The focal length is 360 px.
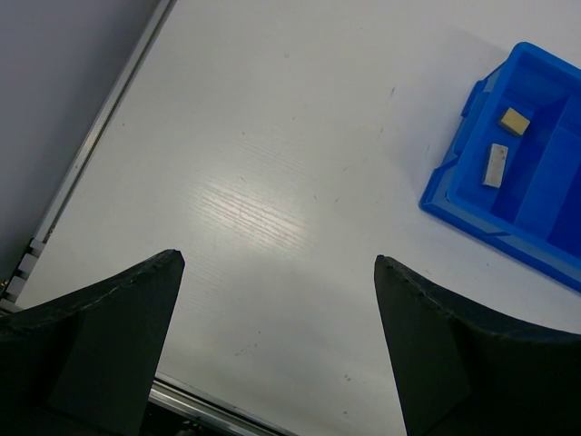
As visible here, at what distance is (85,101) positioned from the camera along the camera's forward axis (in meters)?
0.435

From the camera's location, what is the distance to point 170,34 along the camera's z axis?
441mm

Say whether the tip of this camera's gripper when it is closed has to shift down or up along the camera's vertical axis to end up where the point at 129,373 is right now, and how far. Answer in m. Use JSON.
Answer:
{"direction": "down", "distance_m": 0.028}

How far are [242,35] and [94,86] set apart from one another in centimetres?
19.5

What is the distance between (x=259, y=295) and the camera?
1.384 ft

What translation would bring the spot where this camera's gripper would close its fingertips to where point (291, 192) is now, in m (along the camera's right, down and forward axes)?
(0.008, -0.052, 0.284)

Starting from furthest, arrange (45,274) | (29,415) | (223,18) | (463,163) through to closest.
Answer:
(223,18), (45,274), (463,163), (29,415)

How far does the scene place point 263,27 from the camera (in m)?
0.449

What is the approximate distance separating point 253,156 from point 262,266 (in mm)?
133

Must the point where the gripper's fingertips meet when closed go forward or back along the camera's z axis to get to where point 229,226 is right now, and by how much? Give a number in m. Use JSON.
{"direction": "forward", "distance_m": 0.277}

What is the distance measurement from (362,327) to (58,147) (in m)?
0.424

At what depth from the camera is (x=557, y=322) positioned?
439mm

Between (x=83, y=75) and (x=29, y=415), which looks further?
(x=83, y=75)

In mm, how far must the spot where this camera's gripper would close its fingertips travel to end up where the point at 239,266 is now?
282

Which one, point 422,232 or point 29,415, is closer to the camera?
point 29,415

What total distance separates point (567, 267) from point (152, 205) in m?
0.469

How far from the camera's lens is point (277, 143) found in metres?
0.438

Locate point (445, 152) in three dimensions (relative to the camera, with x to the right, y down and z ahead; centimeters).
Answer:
(19.6, -8.7, 44.9)

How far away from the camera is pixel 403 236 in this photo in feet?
1.434

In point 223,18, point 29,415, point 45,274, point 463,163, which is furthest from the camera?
point 223,18

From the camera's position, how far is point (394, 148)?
17.54 inches

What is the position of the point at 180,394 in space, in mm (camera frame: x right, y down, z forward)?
(-126, 198, 405)

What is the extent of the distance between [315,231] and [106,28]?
1.146ft

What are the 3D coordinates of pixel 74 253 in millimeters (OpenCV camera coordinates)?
(-253, 38, 414)

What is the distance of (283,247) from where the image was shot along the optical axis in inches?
16.84

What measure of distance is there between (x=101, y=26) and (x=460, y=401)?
504 mm

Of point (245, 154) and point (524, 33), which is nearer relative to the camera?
point (245, 154)
